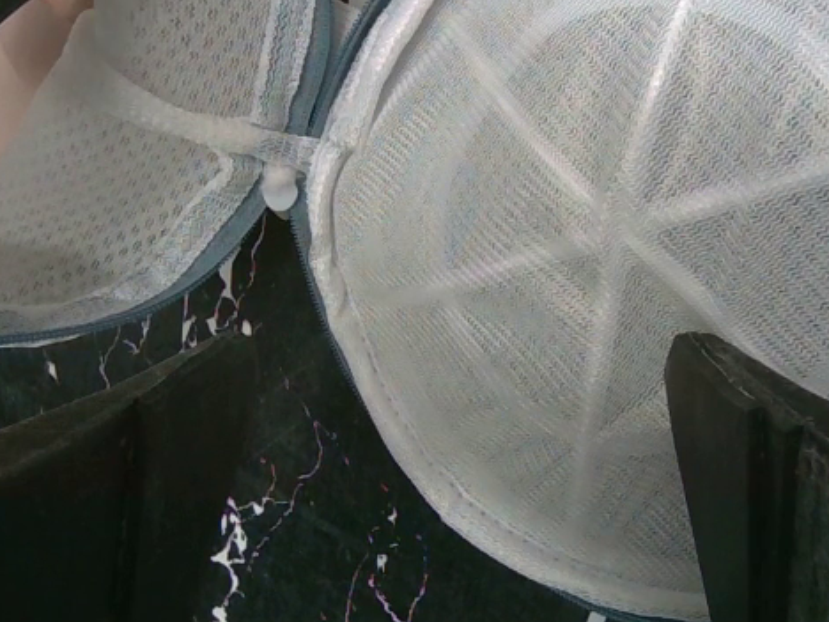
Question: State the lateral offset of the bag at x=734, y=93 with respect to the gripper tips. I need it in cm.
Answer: 5.2 centimeters to the right

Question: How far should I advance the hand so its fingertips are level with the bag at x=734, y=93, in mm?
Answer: 33 millimeters

